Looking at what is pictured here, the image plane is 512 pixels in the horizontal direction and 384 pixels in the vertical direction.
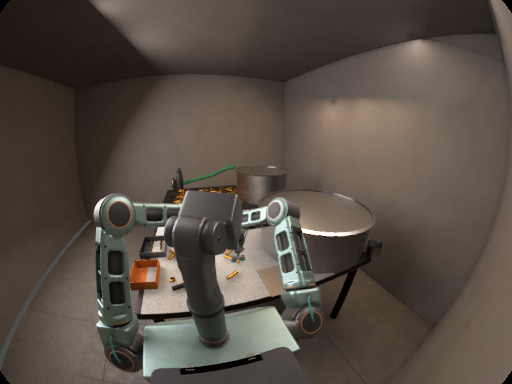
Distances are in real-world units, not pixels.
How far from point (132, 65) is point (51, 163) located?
1.934 meters

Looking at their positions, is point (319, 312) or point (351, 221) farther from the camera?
point (351, 221)

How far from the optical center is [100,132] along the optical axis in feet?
7.990

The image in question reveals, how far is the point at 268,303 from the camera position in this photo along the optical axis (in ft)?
5.112

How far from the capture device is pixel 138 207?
395mm

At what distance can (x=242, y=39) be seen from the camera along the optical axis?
1.610 m

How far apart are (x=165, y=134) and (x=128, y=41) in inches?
71.28

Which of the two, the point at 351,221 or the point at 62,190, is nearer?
the point at 351,221

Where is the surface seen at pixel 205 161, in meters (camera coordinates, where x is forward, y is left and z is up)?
(3.298, 0.915, 0.553)

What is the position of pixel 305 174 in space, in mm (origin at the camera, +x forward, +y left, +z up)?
(3039, -820, 290)

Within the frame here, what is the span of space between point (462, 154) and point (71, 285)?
4015 mm

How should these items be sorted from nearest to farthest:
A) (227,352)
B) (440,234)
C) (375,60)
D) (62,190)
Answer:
1. (227,352)
2. (440,234)
3. (375,60)
4. (62,190)

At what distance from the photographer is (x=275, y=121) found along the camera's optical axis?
11.543 ft

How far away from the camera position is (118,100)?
2402 millimetres

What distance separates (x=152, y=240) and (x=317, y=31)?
7.800ft

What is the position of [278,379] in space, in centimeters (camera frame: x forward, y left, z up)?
(15.1, -2.8, -23.6)

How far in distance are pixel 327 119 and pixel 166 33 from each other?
2281mm

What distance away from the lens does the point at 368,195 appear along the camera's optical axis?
6.080 feet

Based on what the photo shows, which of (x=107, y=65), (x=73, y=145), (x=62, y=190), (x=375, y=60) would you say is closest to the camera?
(x=375, y=60)

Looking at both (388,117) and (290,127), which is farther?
(290,127)

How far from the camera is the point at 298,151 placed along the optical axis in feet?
10.411

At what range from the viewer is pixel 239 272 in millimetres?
999

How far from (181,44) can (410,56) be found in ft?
7.980
